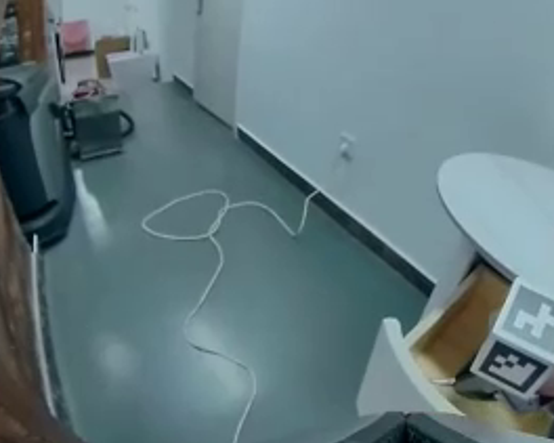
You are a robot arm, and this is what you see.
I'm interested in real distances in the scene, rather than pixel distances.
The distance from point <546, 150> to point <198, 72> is 299.5 centimeters.
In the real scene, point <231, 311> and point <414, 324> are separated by 69.7 centimeters, point to point.
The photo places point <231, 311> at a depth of 117.9 centimeters.
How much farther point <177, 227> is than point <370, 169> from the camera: 23.9 centimeters.
